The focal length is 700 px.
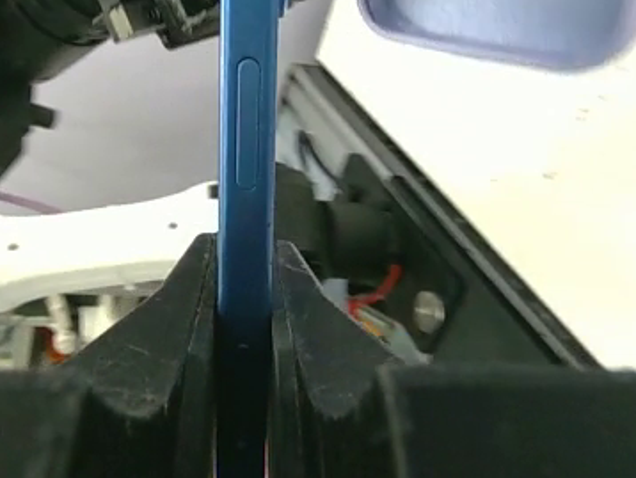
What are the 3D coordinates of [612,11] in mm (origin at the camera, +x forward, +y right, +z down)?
(152, 64, -49)

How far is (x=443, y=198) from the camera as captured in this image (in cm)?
53.3

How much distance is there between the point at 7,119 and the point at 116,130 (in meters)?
0.489

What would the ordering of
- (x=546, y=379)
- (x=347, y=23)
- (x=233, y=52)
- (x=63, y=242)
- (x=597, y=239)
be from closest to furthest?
(x=546, y=379), (x=233, y=52), (x=597, y=239), (x=63, y=242), (x=347, y=23)

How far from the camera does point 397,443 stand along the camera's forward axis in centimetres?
3.4

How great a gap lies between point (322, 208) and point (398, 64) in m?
0.150

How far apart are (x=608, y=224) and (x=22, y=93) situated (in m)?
0.310

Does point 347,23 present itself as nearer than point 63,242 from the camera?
No

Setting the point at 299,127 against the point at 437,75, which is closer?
the point at 437,75

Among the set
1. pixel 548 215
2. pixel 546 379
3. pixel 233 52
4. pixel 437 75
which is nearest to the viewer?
pixel 546 379

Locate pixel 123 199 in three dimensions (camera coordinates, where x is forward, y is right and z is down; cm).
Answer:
(83.0, -23.5, -4.7)

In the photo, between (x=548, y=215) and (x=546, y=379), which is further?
(x=548, y=215)

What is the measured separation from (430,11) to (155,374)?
5.44 inches

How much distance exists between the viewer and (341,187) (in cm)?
66.0

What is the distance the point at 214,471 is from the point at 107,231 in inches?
16.79

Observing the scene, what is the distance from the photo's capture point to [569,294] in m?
0.420

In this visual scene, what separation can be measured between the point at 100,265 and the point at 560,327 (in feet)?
1.008

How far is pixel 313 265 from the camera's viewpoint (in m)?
0.536

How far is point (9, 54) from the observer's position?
270mm

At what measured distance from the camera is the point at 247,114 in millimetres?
95

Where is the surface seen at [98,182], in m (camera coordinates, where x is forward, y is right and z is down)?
(0.803, -0.258, -0.067)

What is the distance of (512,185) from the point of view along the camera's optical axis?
465mm

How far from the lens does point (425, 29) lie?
18.6 centimetres
